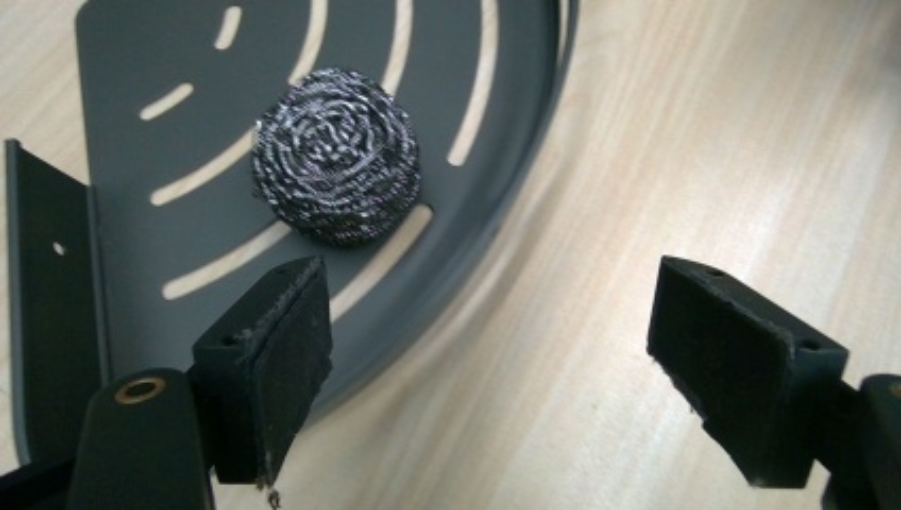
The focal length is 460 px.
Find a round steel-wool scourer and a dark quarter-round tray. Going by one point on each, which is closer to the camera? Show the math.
Round steel-wool scourer: at (336, 149), depth ≈ 15.1 cm
Dark quarter-round tray: at (160, 49), depth ≈ 21.1 cm
Compare the depths: 15.1 < 21.1
Closer to the camera: round steel-wool scourer
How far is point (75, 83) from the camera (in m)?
0.205
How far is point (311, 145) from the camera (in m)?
0.153
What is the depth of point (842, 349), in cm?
6.4
